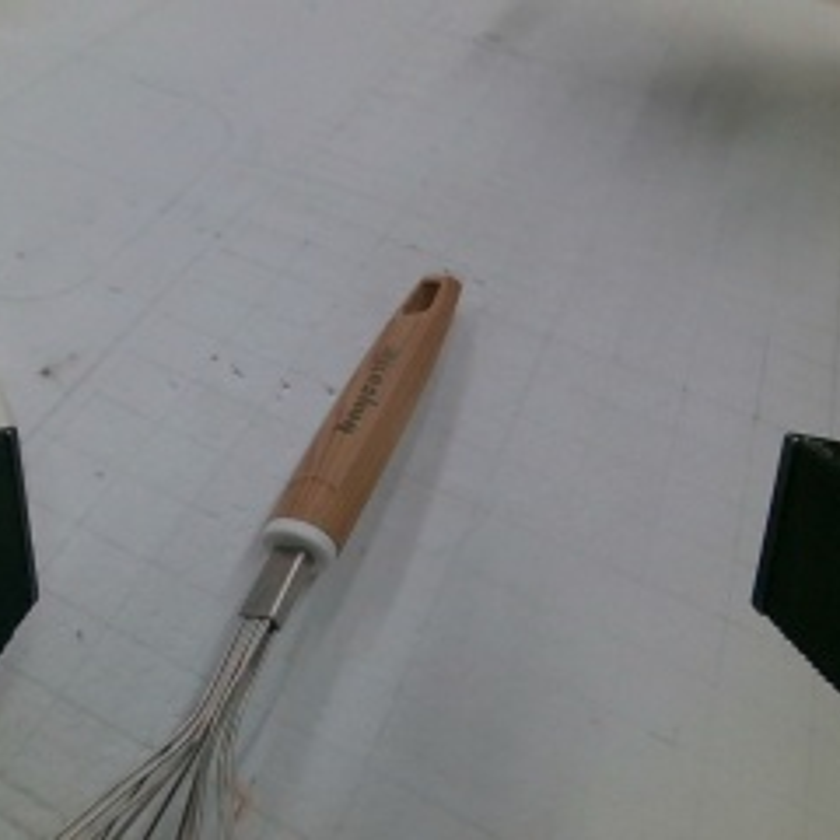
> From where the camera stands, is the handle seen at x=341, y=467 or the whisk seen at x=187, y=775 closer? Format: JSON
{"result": "whisk"}
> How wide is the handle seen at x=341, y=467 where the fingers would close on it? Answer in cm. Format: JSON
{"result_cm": 2.1}
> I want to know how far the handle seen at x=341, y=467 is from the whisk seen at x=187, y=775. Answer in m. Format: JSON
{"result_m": 0.081}
